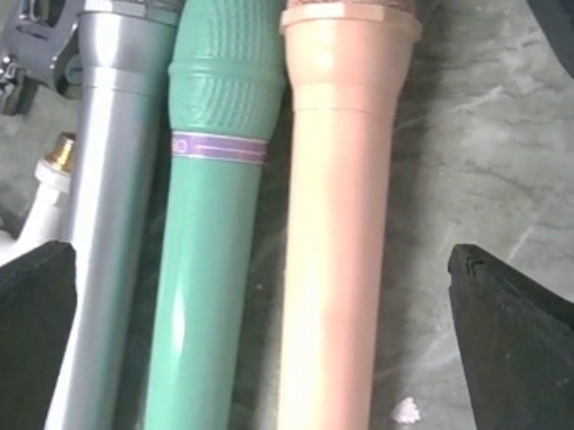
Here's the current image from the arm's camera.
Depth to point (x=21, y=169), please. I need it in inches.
Approximately 13 inches.
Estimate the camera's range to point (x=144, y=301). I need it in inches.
Approximately 12 inches.
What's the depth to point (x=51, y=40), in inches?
Approximately 12 inches.
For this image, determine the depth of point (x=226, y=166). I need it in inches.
Approximately 10 inches.
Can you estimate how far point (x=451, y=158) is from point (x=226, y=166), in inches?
Approximately 3 inches.
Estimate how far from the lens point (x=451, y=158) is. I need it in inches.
Approximately 10 inches.
